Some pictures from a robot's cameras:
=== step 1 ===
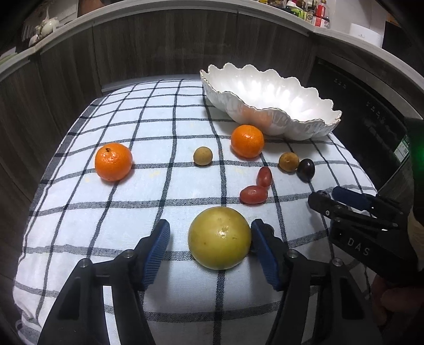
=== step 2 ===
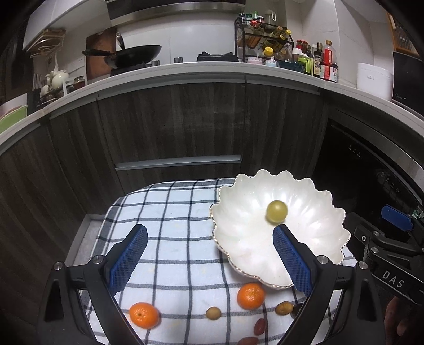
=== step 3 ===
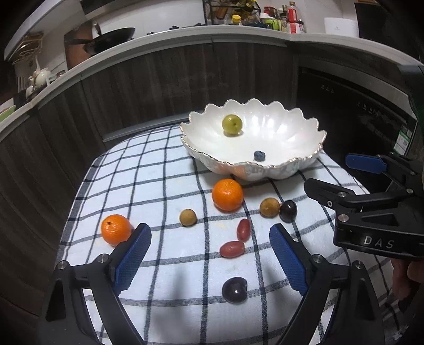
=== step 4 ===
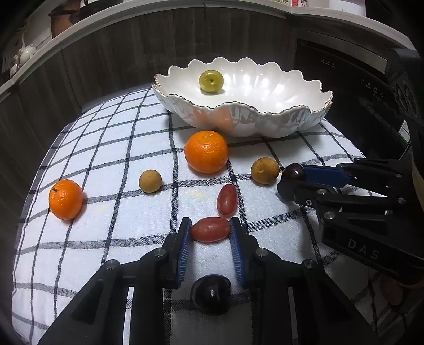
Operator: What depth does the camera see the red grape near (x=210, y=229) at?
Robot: about 0.114 m
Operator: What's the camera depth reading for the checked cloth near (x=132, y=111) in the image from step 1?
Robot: about 0.264 m
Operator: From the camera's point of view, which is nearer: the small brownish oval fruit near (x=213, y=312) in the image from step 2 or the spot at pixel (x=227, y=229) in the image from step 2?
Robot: the small brownish oval fruit near (x=213, y=312) in the image from step 2
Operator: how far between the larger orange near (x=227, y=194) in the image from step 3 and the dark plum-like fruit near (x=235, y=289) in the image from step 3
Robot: about 0.119 m
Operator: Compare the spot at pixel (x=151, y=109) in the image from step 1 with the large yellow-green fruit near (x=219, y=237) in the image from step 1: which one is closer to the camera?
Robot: the large yellow-green fruit near (x=219, y=237) in the image from step 1
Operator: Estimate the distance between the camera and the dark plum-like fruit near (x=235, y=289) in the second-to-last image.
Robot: about 0.129 m
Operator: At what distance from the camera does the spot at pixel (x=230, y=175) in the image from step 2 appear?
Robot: about 0.755 m
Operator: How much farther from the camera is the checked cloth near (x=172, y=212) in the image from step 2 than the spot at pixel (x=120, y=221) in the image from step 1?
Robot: 0.232 m
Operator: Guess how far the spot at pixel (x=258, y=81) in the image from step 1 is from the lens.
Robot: about 0.349 m
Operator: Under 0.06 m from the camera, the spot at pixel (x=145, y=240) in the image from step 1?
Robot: nope
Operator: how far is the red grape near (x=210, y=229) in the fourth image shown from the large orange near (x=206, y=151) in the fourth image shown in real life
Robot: about 0.071 m
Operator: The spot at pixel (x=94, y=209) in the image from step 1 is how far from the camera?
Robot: about 0.141 m
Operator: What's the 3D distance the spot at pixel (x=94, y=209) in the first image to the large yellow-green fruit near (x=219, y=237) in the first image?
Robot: about 0.136 m
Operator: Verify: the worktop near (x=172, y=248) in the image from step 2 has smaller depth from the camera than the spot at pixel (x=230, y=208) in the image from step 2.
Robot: yep
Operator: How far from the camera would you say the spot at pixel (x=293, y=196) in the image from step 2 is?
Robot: about 0.365 m
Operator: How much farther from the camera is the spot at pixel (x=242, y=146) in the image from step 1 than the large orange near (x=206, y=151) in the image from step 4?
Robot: 0.045 m
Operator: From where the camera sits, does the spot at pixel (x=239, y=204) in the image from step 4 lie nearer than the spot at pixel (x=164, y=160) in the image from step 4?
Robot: yep
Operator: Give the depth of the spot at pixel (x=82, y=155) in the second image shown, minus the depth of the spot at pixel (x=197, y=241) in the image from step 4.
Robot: 0.489 m
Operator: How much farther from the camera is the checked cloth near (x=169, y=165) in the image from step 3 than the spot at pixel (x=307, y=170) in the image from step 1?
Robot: 0.143 m
